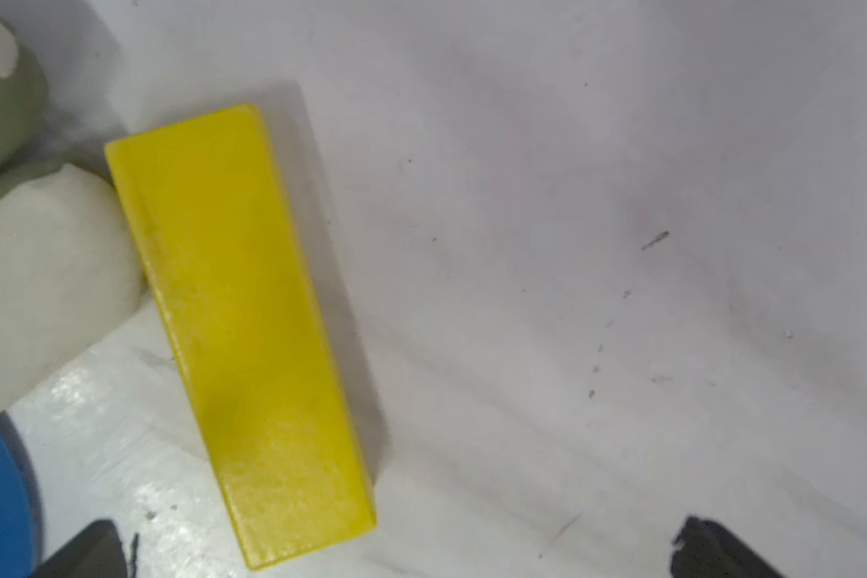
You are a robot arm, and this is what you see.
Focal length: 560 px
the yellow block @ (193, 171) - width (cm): 3
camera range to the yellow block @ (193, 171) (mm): 112
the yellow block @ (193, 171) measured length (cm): 9
